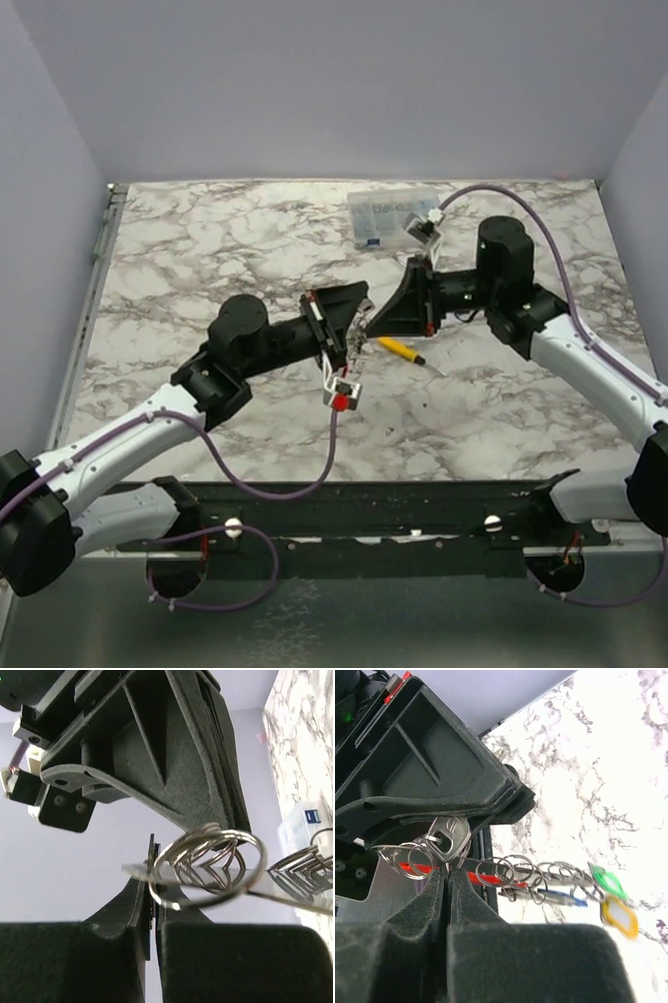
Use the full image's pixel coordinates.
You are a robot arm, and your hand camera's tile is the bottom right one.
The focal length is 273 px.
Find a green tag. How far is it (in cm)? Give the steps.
Pixel: (605, 879)
Edge pixels: (589, 862), (627, 900)
Size in pixels = √((627 - 589)² + (900 - 862)²) = 54 px
True size ≈ 6.7 cm
Depth = focal length × true size / size in pixels = 273 × 6.7 / 54 = 33.9 cm
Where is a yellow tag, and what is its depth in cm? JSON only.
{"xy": [620, 918], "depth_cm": 32.9}
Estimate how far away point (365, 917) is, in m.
0.681
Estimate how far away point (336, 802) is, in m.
0.156
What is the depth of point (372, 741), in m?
0.145
